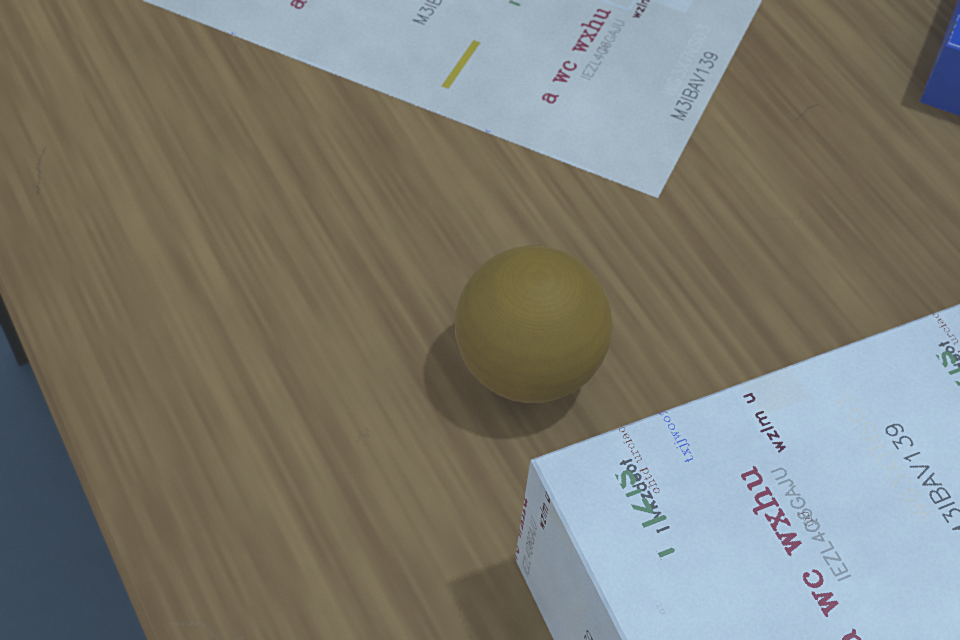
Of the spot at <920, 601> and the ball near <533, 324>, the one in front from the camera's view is the spot at <920, 601>.
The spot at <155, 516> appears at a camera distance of 34.8 cm.
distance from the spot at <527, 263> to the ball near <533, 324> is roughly 1.7 cm
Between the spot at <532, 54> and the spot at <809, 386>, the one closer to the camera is the spot at <809, 386>.
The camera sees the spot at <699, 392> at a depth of 37.8 cm.
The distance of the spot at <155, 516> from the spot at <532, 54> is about 20.3 cm.
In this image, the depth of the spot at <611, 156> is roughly 42.7 cm.
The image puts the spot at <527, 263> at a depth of 34.8 cm.
